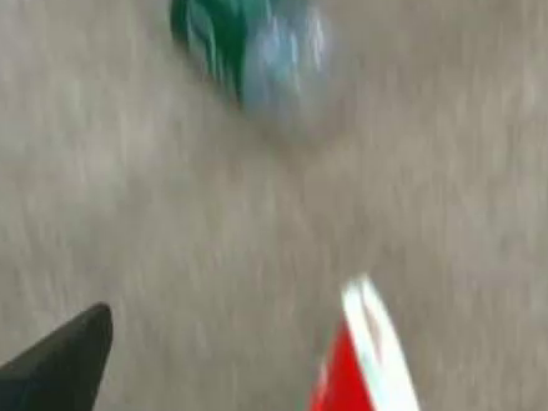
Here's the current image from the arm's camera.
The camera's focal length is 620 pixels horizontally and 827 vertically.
Query: Depth-wise, the point at (433,149) or the point at (393,404): which comes first?
Result: the point at (393,404)
Query: What's the camera depth reading for the point at (479,183)? (Unit: inches)
Result: approximately 13.9 inches
Query: What's the camera's distance to the point at (265,276)? (Unit: inches)
Result: approximately 12.7 inches
Query: Does the gap between the lens and the point at (532,119) exceed 6 inches?
Result: yes
Query: Who's farther from the camera here, the point at (427,88) or the point at (464,302)?
Result: the point at (427,88)
